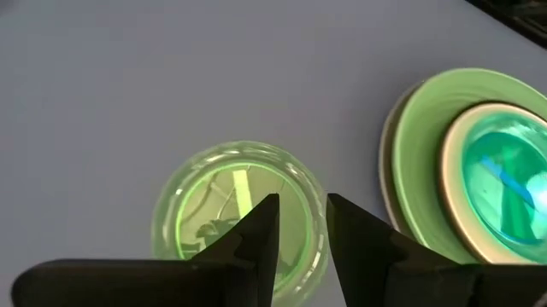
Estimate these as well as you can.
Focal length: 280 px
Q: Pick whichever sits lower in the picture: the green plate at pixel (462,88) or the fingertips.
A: The fingertips.
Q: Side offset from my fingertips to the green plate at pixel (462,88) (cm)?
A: 19.8 centimetres right.
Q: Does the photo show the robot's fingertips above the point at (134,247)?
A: Yes.
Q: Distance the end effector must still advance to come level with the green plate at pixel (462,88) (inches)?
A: About 8.6 inches.
